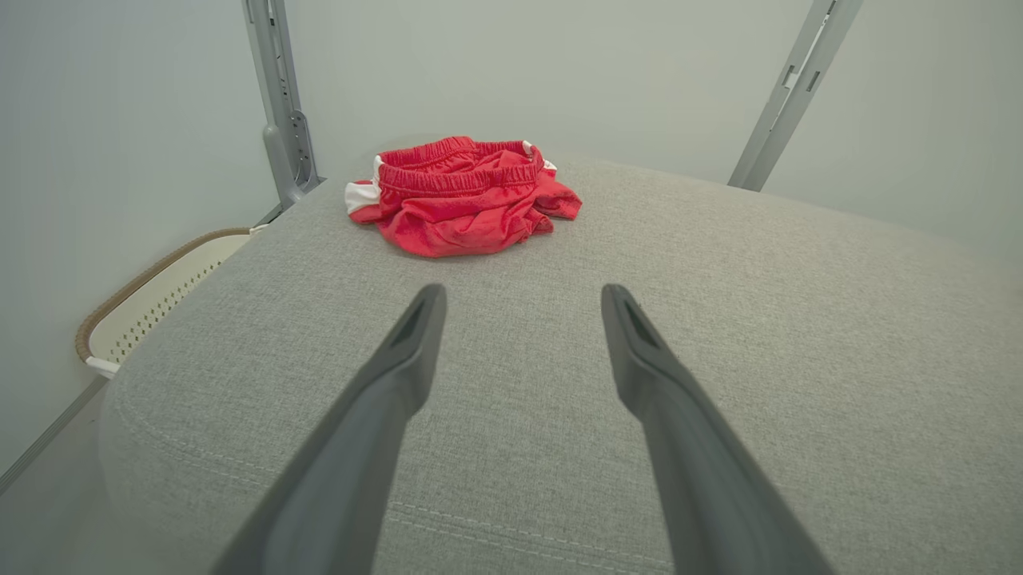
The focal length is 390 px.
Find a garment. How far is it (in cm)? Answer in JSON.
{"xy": [459, 196], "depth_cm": 32.3}
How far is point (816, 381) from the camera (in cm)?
26.6
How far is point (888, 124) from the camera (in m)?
0.714
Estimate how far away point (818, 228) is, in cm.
44.8
